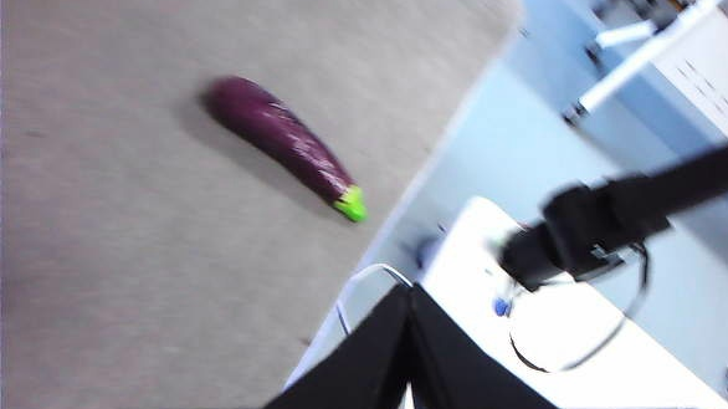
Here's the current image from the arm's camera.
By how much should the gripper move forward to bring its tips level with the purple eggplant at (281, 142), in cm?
Approximately 36.3 cm.
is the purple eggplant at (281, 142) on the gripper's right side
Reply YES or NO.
NO
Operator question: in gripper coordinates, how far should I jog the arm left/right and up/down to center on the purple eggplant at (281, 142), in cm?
Left 10.9 cm; down 6.2 cm.
